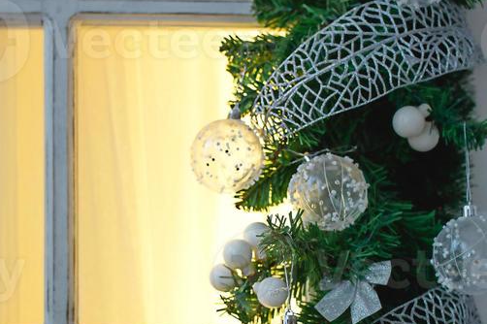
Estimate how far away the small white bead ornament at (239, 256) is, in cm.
85.9
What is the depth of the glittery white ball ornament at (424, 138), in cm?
81.4
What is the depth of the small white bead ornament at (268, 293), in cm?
79.9
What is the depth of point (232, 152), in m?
0.796
